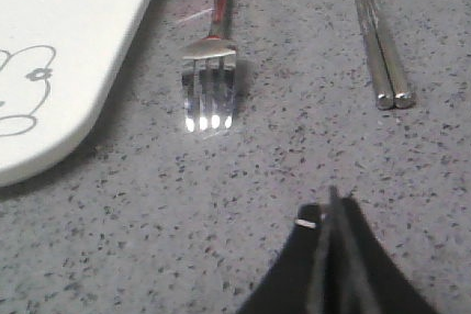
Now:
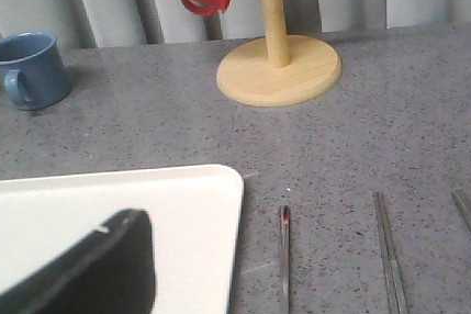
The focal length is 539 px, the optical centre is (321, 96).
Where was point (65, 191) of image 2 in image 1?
out of view
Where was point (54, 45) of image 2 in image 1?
out of view
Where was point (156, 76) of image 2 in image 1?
out of view
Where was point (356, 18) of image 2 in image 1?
out of view
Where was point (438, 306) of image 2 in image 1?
[424, 15]
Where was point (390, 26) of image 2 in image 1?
out of view
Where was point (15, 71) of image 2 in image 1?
out of view
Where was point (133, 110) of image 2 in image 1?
out of view
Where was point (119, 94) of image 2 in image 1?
out of view
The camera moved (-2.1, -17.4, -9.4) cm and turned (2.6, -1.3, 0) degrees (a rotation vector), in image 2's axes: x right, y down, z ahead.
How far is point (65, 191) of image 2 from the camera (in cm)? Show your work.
Match in image 1: out of view, so can't triangulate
Estimated depth ≈ 49.6 cm
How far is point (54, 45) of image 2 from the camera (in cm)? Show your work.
Match in image 1: out of view, so can't triangulate
Estimated depth ≈ 61.8 cm
